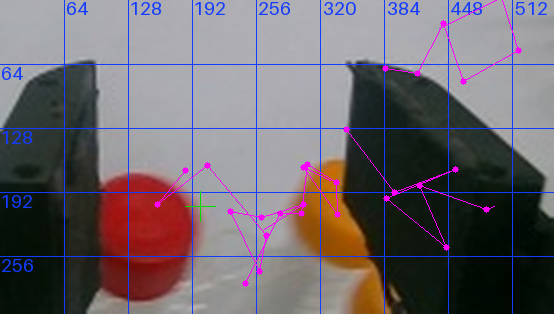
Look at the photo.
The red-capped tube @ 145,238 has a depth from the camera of 0.105 m.
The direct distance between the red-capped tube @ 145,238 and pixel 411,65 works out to 0.300 m.
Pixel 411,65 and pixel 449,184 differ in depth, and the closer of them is pixel 449,184.
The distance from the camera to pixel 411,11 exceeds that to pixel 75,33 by 0.086 m.
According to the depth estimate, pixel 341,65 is 0.371 m from the camera.
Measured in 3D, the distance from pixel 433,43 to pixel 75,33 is 0.199 m.
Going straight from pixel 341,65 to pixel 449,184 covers 0.294 m.
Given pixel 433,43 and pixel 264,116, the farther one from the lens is pixel 433,43.
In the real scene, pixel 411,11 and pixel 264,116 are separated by 0.140 m, point to point.
